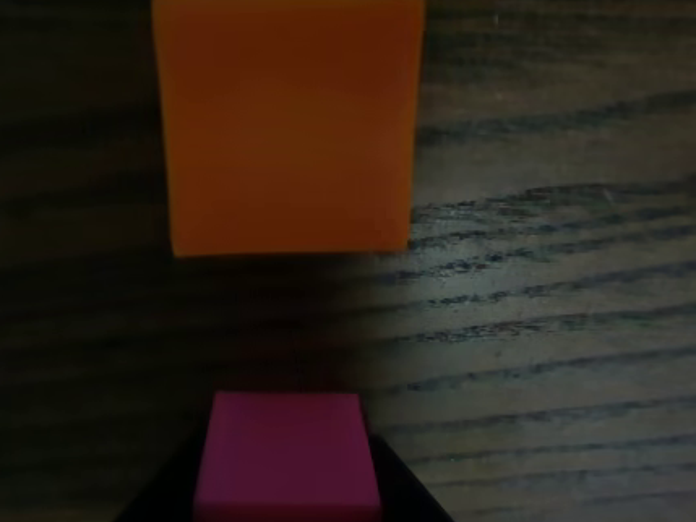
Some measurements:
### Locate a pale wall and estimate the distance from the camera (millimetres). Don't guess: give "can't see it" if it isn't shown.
can't see it

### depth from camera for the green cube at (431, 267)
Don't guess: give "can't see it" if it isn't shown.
can't see it

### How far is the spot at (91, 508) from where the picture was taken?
In this image, the depth of the spot at (91, 508) is roughly 97 mm.

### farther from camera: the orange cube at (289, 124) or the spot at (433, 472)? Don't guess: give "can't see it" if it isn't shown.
For the orange cube at (289, 124) versus the spot at (433, 472), the deeper object is the spot at (433, 472).

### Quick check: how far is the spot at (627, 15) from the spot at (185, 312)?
Going straight from the spot at (627, 15) to the spot at (185, 312) covers 81 mm.

